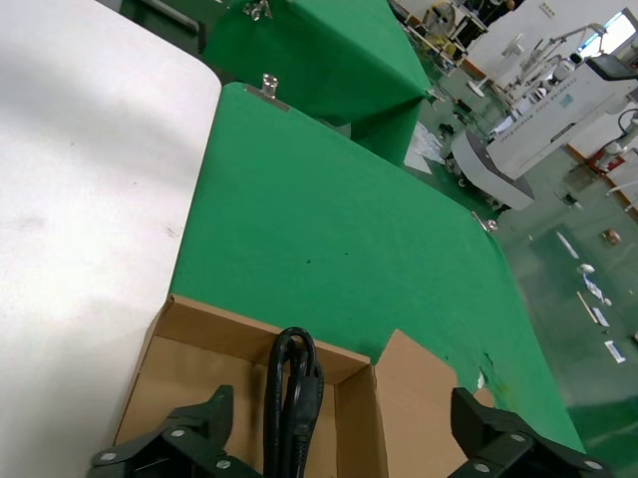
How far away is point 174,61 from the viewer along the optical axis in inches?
20.62

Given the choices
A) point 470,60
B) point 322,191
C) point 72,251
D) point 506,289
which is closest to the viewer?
point 72,251

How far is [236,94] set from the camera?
0.560 m

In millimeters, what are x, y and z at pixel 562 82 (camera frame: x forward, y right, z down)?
(2588, 1619, -1071)

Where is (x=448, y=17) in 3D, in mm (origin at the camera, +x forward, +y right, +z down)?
(4920, 1614, -2856)

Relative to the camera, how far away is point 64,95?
380 mm

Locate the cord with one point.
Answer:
(294,393)

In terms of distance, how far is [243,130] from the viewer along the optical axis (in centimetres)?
51.7

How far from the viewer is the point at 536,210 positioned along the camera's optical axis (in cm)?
380.3

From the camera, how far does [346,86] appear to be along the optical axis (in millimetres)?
1098

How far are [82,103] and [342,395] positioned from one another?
37.9 cm

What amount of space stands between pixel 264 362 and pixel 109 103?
315mm

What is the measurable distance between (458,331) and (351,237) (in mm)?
196

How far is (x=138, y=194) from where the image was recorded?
1.180ft

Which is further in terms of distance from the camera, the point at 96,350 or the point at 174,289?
the point at 174,289

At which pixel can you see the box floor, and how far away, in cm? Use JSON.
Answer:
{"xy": [190, 369], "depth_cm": 29.1}

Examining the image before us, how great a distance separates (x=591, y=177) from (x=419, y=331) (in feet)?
24.217

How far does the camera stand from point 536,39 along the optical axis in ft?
18.366
